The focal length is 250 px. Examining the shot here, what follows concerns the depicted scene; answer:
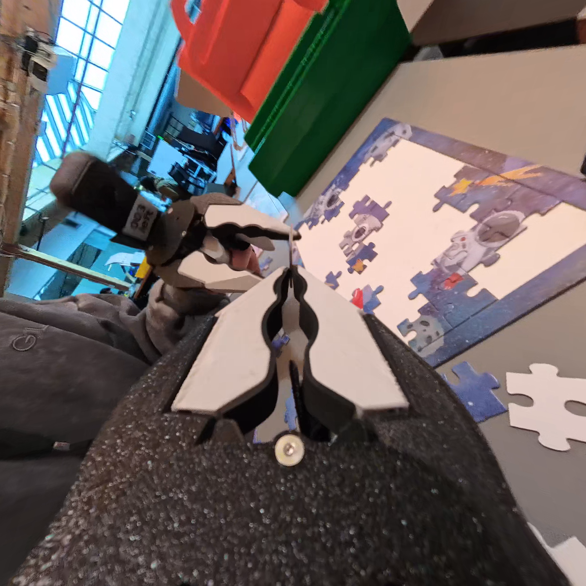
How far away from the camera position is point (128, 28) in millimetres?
4256

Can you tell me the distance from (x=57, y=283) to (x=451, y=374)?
6.573 metres

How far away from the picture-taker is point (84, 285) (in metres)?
4.752

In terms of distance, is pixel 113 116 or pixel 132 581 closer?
pixel 132 581

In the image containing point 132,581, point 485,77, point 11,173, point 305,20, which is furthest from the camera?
point 11,173

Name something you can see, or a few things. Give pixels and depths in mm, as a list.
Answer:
- board (412, 190): 246 mm

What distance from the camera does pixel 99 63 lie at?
14.558 feet

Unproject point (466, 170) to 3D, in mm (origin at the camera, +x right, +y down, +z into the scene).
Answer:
(146, -104, 207)

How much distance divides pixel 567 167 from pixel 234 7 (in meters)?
0.642

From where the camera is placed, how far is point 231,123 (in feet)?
3.713

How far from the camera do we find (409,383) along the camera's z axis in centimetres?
6.9

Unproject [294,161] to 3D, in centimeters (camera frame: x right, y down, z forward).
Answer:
(0.3, -22.3, 41.8)

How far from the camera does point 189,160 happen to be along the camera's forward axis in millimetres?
4714

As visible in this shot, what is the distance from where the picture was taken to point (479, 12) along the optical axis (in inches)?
10.46

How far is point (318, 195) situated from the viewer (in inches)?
15.49

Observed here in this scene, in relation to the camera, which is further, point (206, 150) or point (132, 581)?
point (206, 150)

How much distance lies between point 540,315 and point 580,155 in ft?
0.344

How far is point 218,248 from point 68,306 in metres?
0.351
